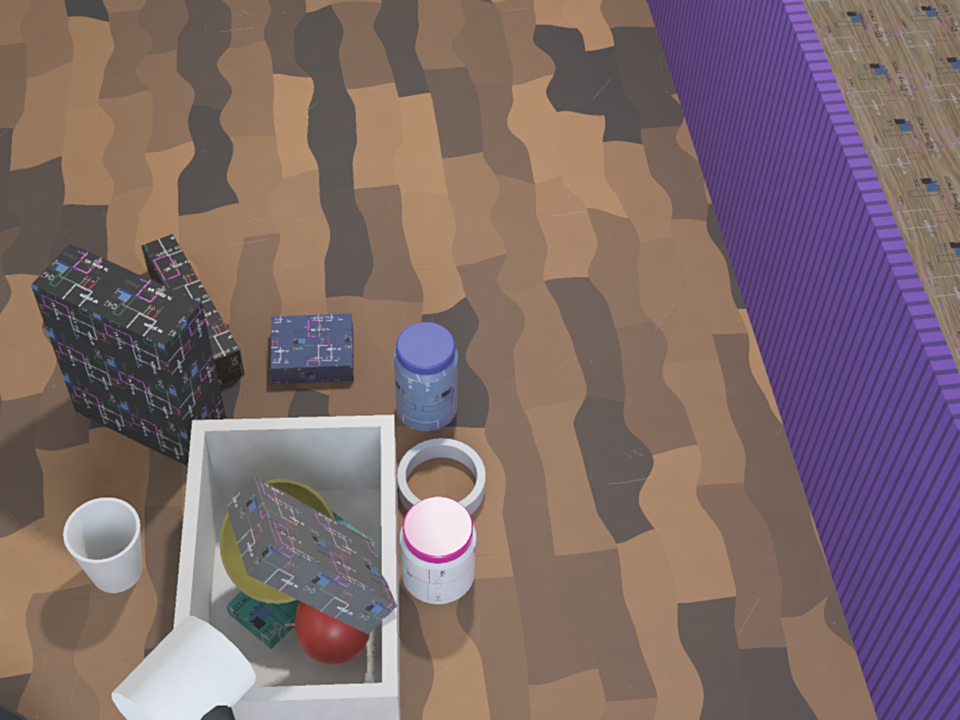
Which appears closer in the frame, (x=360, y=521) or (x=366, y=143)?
(x=360, y=521)

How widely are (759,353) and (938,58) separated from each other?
1.709 meters

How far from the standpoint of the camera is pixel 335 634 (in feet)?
4.417

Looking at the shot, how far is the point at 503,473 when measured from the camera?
1.542 m

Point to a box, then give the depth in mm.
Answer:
(312, 348), 1600 mm

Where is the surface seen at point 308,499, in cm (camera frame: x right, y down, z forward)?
(-16.8, 13.6, 140.7)

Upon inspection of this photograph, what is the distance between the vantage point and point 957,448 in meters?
1.141

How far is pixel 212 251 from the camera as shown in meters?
1.724

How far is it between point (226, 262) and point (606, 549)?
580 millimetres

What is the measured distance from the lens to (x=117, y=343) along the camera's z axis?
1.406 metres

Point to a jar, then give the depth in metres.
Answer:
(438, 550), 1.375 metres

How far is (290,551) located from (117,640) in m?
0.298

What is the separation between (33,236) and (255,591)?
60.0cm

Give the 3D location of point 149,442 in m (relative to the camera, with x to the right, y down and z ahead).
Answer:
(-0.354, 0.088, 1.541)

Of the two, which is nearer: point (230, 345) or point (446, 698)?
point (446, 698)

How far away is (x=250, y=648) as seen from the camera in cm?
141.0

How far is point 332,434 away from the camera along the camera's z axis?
4.718 feet

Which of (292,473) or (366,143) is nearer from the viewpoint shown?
(292,473)

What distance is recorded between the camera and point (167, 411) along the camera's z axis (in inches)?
57.60
